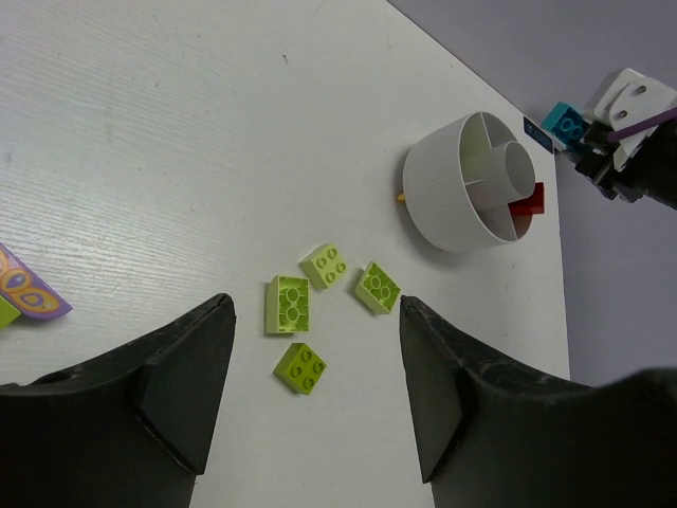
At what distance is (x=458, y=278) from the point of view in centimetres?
53.6

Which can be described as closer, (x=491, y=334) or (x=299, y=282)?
(x=299, y=282)

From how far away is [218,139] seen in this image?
14.07 inches

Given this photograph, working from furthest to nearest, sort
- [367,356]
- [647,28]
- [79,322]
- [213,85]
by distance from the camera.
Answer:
[647,28], [367,356], [213,85], [79,322]

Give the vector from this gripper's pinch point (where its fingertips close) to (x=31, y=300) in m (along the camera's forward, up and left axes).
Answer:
(0.084, -0.007, 0.165)

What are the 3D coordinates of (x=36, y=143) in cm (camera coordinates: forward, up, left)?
(27.3, 7.6, 19.6)

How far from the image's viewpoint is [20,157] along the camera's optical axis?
0.877 ft

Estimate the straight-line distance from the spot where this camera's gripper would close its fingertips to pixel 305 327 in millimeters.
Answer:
212

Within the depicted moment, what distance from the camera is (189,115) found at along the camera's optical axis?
344mm

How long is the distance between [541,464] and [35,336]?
11.60 inches

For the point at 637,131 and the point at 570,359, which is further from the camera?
the point at 570,359

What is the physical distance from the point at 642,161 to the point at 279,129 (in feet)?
1.062

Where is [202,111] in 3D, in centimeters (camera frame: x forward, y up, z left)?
(35.2, 12.5, 10.9)

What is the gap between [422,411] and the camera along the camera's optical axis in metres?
0.111

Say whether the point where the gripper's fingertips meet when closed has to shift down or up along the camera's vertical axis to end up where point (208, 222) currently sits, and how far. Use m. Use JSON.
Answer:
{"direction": "up", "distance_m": 0.046}

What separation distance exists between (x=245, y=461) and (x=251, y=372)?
0.227 feet

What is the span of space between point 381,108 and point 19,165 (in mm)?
368

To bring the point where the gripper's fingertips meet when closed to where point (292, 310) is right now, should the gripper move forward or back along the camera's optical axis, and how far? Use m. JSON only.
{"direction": "forward", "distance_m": 0.207}

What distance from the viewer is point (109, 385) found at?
0.068 meters

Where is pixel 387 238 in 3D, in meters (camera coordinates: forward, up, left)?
(0.466, 0.022, -0.064)

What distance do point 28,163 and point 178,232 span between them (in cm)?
10.5

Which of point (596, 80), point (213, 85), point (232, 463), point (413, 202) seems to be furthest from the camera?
point (596, 80)

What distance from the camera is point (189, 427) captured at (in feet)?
0.339

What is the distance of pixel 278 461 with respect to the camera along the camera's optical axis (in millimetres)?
344

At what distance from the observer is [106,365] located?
0.083 meters

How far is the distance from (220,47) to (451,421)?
0.386 metres

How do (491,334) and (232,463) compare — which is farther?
(491,334)
